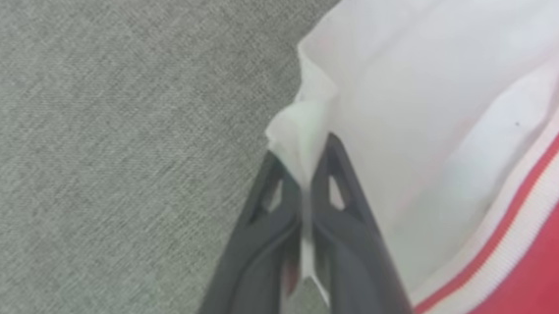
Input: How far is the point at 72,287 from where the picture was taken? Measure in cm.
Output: Roughly 17.0 cm from the viewpoint.
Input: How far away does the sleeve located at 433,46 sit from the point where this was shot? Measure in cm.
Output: 14.8 cm from the camera.
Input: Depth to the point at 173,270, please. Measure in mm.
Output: 164 mm from the camera.
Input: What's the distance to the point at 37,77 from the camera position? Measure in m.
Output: Around 0.171 m.
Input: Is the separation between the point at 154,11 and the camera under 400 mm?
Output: Yes.
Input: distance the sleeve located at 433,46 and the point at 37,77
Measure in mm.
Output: Roughly 134 mm in a straight line.
